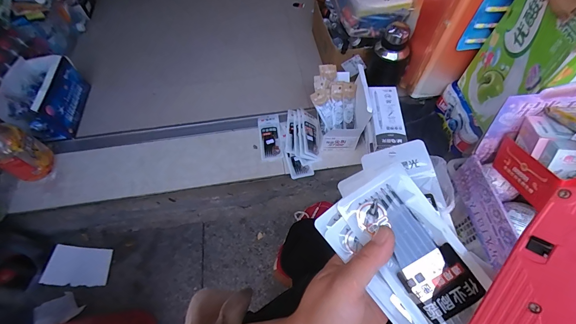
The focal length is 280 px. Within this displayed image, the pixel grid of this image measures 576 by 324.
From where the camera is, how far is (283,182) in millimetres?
794

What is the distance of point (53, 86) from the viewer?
780 millimetres

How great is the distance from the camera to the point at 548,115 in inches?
20.83

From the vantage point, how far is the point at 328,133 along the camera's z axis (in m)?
0.730

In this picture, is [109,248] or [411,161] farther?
[109,248]

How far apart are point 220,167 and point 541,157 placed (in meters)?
0.688

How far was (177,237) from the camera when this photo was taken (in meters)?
0.814

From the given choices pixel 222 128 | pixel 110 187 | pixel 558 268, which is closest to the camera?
pixel 558 268

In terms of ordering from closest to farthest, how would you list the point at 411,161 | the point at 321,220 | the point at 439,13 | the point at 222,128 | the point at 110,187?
the point at 321,220, the point at 411,161, the point at 439,13, the point at 110,187, the point at 222,128

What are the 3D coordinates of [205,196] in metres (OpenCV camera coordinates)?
(-0.232, 0.099, 0.784)

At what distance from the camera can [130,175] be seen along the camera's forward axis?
0.753 metres

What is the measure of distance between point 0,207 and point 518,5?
1.202m

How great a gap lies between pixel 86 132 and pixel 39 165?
0.175 m

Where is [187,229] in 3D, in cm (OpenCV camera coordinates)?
(-29.9, 20.1, 82.4)

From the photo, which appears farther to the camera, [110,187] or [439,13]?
[110,187]

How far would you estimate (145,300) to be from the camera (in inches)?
28.79

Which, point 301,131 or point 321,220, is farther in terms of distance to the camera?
point 301,131

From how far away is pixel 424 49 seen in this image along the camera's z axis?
0.726 metres

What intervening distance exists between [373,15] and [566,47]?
428 mm

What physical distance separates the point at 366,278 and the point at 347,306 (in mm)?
24

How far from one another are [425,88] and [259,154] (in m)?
0.505

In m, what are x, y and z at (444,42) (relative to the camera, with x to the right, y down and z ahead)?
(0.372, -0.284, 0.660)

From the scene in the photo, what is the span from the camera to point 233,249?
80.3 cm
